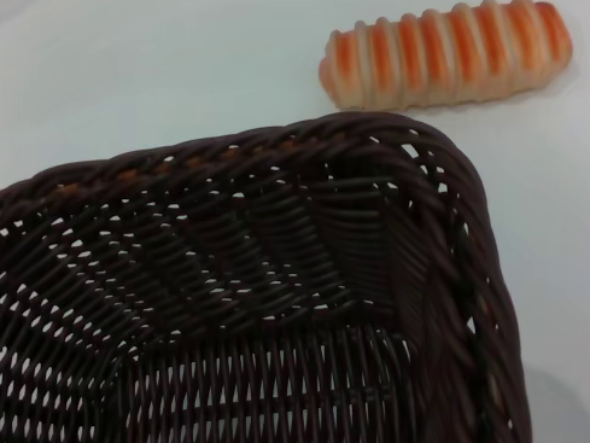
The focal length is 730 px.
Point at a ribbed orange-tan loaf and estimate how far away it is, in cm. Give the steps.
Position in the image: (488, 51)
Opposite edges: (319, 77), (568, 36)
Apparent size = √((568 − 319)² + (77 − 36)²) = 252 px
Real size ≈ 14.3 cm
Distance from the camera = focal length × real size / apparent size = 730 × 14.3 / 252 = 41.4 cm
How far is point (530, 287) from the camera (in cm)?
36.2
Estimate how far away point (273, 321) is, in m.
0.357
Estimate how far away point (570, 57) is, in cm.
42.2
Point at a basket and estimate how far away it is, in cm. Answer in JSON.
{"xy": [263, 309], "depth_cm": 35.3}
